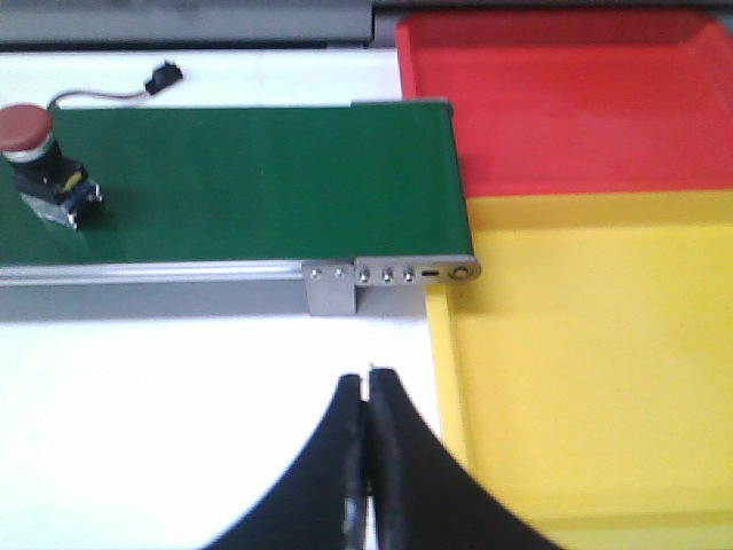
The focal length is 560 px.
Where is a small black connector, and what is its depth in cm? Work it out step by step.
Location: (166, 75)
Edge pixels: (145, 87), (178, 67)
Size in pixels = √((178 - 145)² + (87 - 67)²) = 39 px
Actual size ≈ 3.6 cm
Depth = focal length · actual size / size in pixels = 560 · 3.6 / 39 = 51.7 cm
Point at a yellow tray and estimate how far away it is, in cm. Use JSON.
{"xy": [584, 358], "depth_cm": 38.4}
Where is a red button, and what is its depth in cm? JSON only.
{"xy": [26, 123], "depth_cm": 31.7}
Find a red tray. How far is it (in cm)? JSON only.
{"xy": [593, 100], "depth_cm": 53.5}
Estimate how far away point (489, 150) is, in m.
0.496
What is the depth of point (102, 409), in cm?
36.9
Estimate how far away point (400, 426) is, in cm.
8.9
